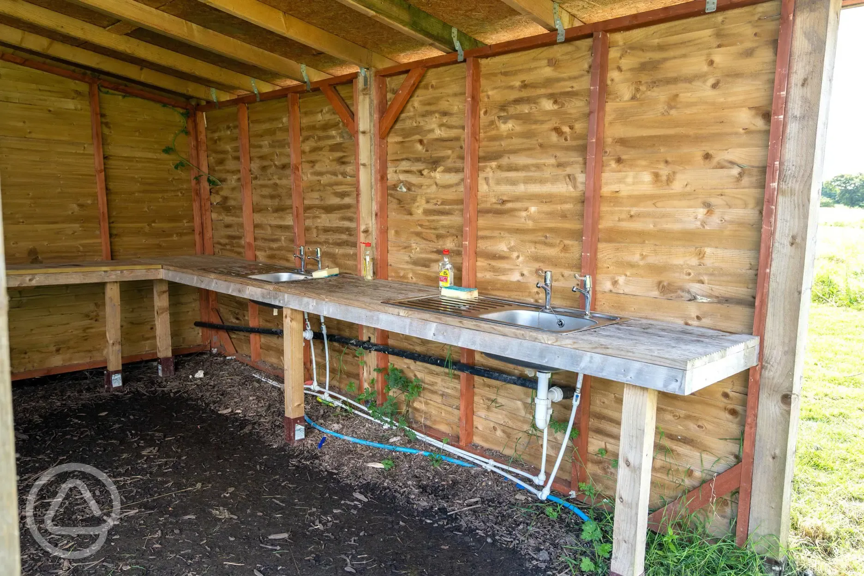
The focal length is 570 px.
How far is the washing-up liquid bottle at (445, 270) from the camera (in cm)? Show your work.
Endpoints: (446, 248), (446, 286)
Actual span ≈ 23.8 cm
Span in pixels = 286 − 248 = 38 px
Distance from the camera = focal length × actual span ÷ span in pixels = 570 × 23.8 ÷ 38 = 357.0 cm
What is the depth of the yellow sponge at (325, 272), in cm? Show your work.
Endpoints: (311, 275), (339, 270)
Actual span ≈ 21.0 cm
Span in pixels = √((339 − 311)² + (275 − 270)²) = 28 px
Distance from the camera = focal length × actual span ÷ span in pixels = 570 × 21.0 ÷ 28 = 427.5 cm
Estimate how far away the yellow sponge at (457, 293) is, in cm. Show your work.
Endpoints: (440, 290), (478, 294)
Actual span ≈ 22.7 cm
Span in pixels = √((478 − 440)² + (294 − 290)²) = 38 px
Distance from the camera = focal length × actual span ÷ span in pixels = 570 × 22.7 ÷ 38 = 340.5 cm
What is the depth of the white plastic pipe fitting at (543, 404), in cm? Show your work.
Endpoints: (543, 371), (542, 430)
Actual span ≈ 29.4 cm
Span in pixels = √((543 − 542)² + (430 − 371)²) = 59 px
Distance from the camera = focal length × actual span ÷ span in pixels = 570 × 29.4 ÷ 59 = 284.0 cm
